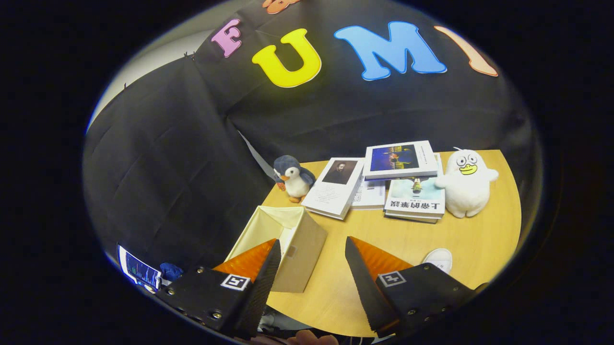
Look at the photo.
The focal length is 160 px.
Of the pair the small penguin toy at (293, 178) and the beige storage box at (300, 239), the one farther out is the small penguin toy.
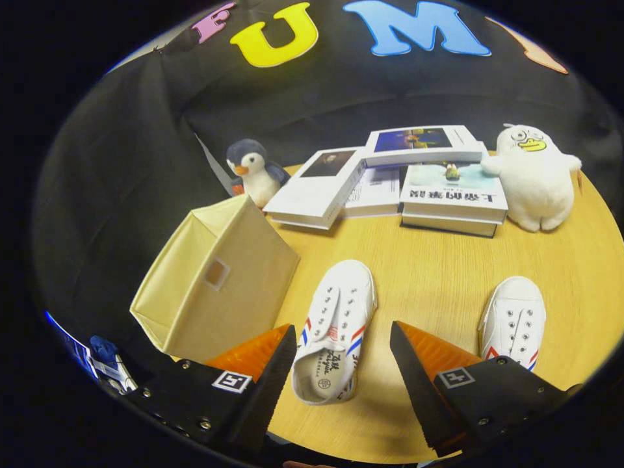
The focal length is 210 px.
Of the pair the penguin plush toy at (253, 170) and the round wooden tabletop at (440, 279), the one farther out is the penguin plush toy.
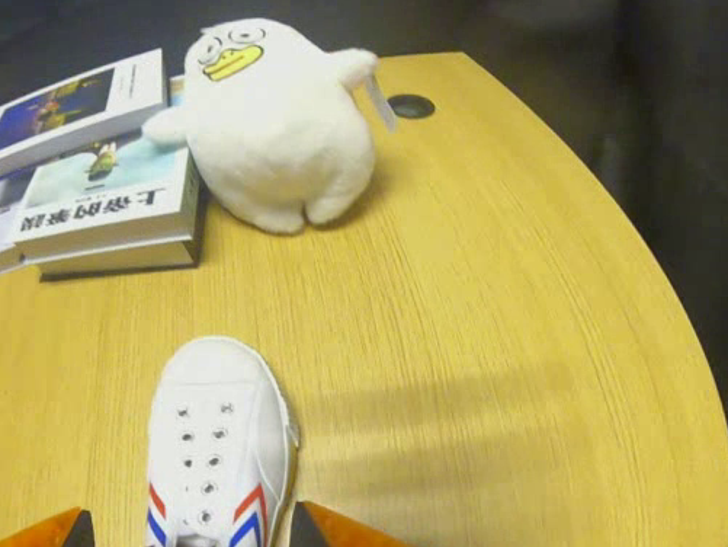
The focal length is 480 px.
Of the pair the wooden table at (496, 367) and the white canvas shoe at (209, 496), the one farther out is the wooden table.
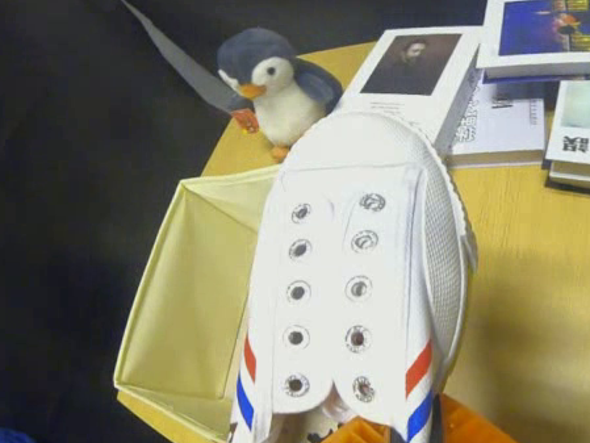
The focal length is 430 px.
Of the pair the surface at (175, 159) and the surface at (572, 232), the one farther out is the surface at (175, 159).
